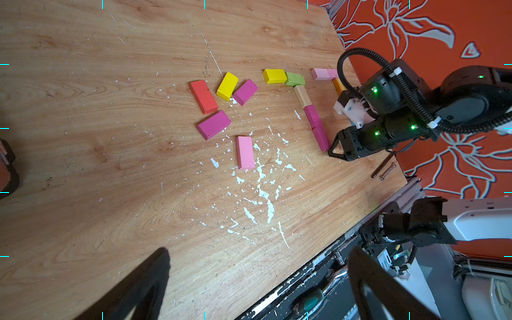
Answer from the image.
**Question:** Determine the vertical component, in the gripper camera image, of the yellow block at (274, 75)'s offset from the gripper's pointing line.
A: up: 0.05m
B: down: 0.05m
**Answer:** A

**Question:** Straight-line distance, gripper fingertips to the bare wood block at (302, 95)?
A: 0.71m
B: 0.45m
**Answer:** B

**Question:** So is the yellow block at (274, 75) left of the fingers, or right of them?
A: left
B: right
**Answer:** B

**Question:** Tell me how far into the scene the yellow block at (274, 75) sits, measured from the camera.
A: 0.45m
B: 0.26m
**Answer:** A

